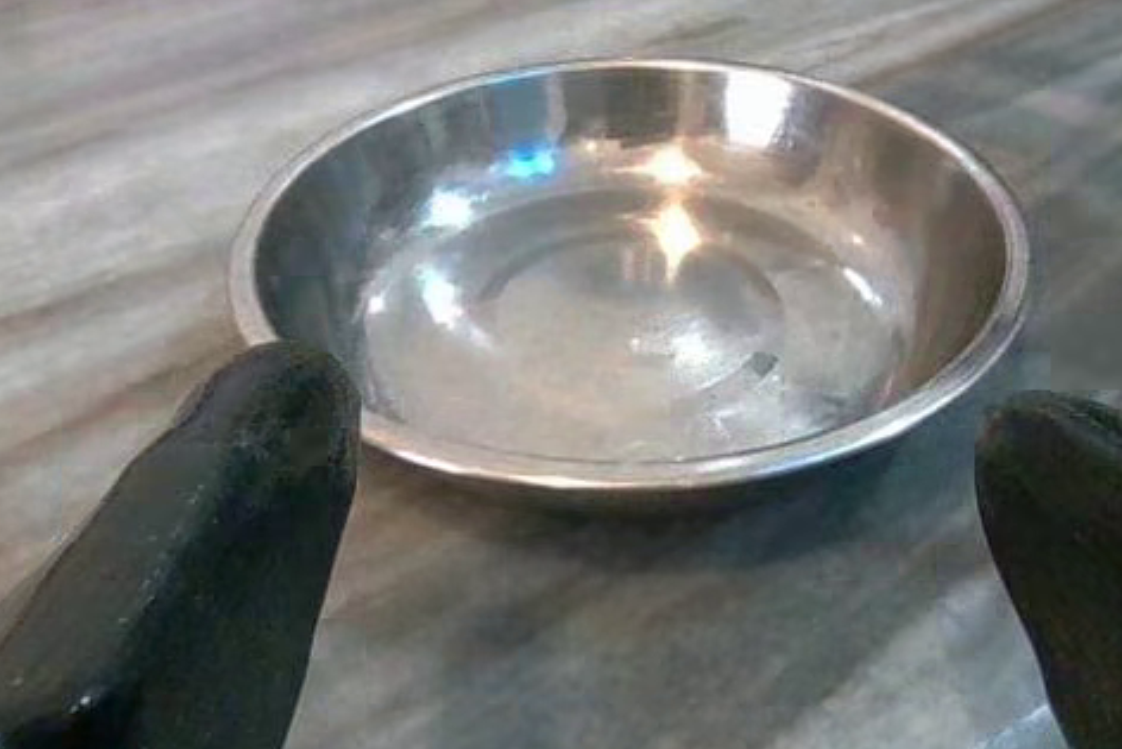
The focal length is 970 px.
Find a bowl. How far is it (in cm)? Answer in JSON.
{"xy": [585, 279], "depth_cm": 22.2}
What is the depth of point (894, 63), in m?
0.314
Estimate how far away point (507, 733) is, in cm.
13.7
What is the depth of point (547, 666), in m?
0.145
